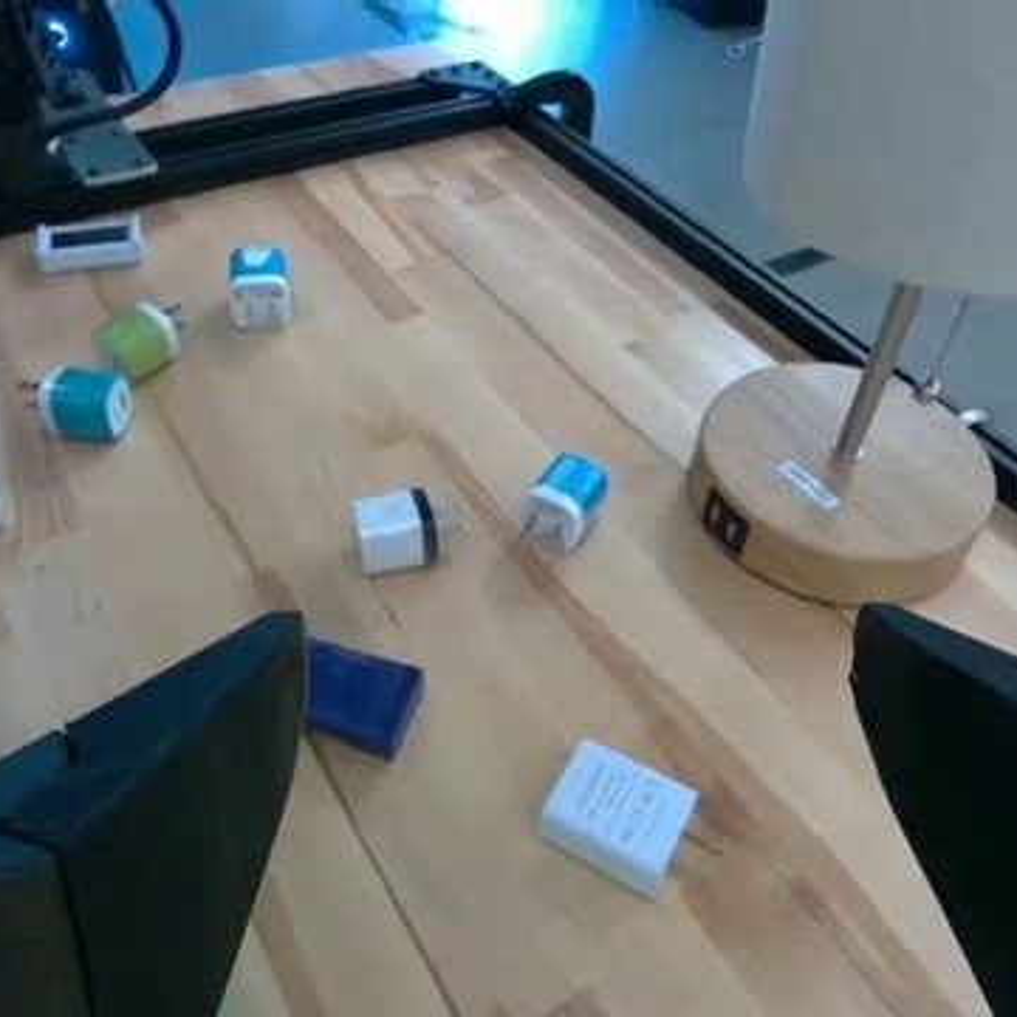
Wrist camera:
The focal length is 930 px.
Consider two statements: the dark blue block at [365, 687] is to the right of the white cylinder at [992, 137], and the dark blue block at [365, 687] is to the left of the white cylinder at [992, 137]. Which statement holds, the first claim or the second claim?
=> The second claim
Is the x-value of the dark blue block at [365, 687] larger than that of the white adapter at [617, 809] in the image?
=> No
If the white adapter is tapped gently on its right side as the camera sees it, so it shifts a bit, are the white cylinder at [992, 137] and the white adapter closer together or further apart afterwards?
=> Further apart
